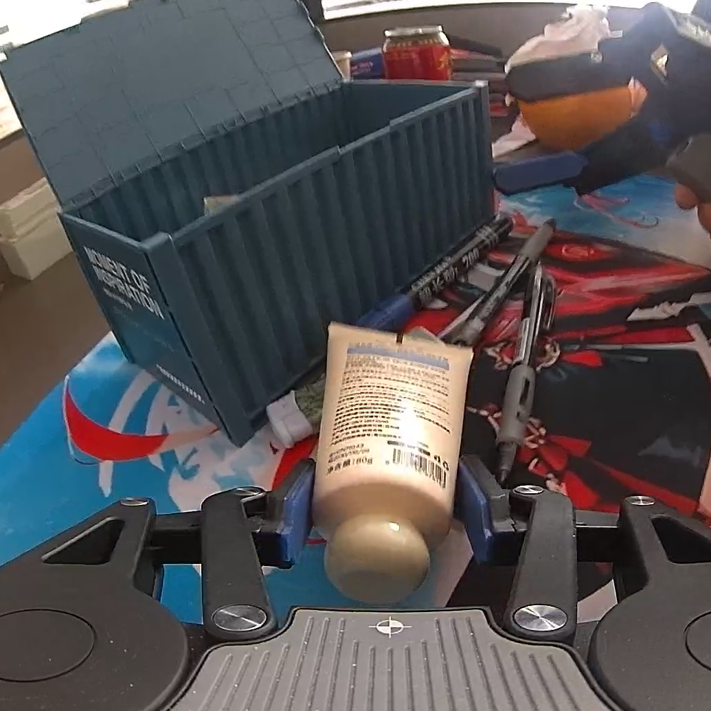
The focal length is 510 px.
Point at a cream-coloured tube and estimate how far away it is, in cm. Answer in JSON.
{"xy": [396, 395], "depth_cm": 13.1}
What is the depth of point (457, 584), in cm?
14.7
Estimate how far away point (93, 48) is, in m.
0.21
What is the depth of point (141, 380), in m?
0.25
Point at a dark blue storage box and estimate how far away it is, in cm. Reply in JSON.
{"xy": [171, 100], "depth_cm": 24.1}
